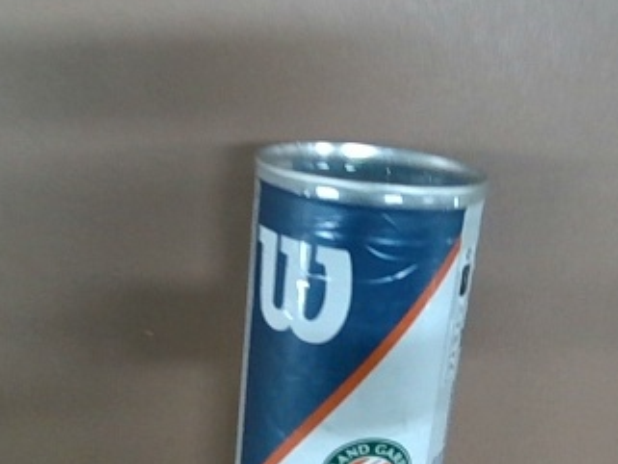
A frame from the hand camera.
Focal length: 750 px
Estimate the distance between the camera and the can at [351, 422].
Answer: 22.9 cm
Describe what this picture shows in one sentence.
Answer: A cylindrical can with a metal rim and a dark blue, orange and white design, marked with a large white W, is seen against a plain brownish surface.
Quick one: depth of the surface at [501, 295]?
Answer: 29.0 cm
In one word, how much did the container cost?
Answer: Unknown
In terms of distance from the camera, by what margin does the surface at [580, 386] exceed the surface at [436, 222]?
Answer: 8.4 cm
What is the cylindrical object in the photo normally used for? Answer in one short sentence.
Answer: It is normally used to hold tennis balls.
